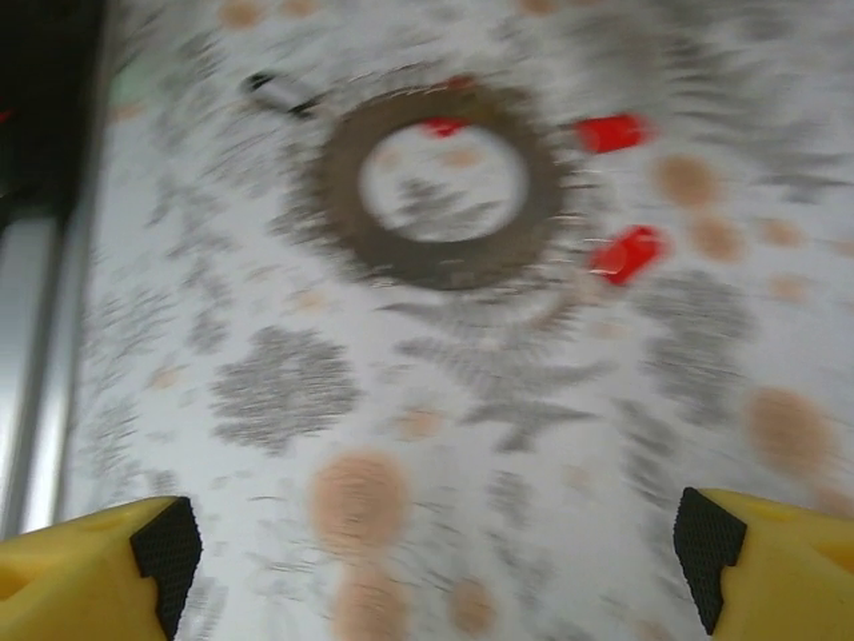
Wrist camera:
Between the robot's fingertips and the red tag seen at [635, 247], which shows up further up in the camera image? The red tag seen at [635, 247]
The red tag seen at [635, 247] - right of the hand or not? Yep
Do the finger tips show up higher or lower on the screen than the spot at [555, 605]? Higher
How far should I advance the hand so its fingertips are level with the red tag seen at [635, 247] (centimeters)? 19.5 cm
